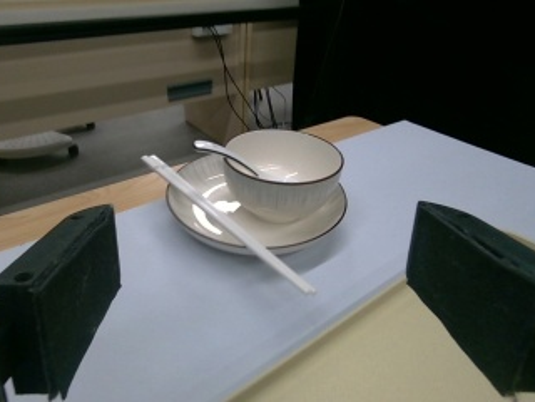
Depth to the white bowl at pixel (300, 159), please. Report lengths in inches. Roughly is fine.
15 inches
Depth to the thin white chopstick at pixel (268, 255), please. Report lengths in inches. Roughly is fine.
11 inches
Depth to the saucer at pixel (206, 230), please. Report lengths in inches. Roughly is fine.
13 inches
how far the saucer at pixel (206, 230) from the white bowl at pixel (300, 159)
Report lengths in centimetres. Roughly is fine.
12 centimetres
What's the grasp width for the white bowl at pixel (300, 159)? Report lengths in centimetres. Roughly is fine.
10 centimetres
